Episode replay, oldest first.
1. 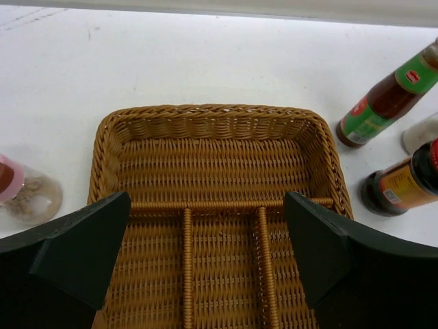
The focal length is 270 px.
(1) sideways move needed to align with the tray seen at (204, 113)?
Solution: left by 7mm
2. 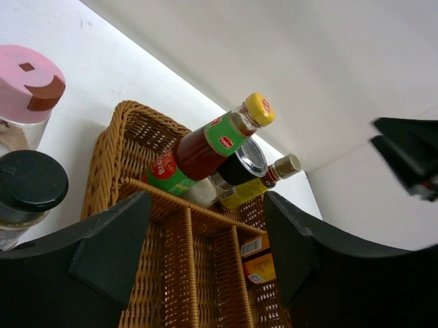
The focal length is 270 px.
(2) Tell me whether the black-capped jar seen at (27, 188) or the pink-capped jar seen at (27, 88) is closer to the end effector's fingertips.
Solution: the black-capped jar
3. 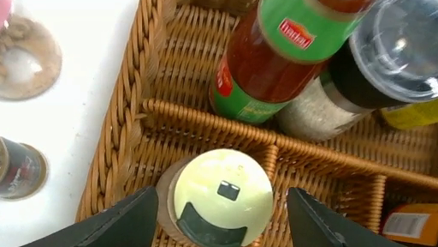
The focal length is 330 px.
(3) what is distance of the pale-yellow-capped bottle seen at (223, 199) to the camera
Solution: around 151mm
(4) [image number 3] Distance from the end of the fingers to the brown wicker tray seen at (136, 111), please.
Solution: around 91mm
